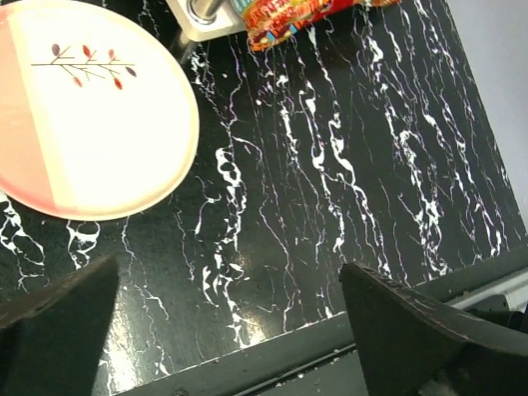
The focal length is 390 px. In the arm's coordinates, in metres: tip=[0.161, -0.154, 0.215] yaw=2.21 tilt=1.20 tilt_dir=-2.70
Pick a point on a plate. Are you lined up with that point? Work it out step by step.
Plate: at (71, 109)
Spot straight below the gripper: (117, 301)
Error right in the picture ≈ -0.057 m
Error up in the picture ≈ 0.161 m
Picture right, in the arm's axes = (cos(yaw), sin(yaw)) = (cos(2.21), sin(2.21)) = (-0.597, 0.803)
Picture up, in the arm's axes = (-sin(yaw), cos(yaw)) = (-0.803, -0.597)
Move = error right × picture right + error up × picture up = -0.057 × (-0.597, 0.803) + 0.161 × (-0.803, -0.597) = (-0.095, -0.142) m
Target = tip + move = (0.161, -0.154) + (-0.095, -0.142) = (0.066, -0.296) m
Length of the move = √((-0.095)² + (-0.142)²) = 0.171 m
Lined up (within 0.02 m)? 0.171 ≥ 0.02, so no
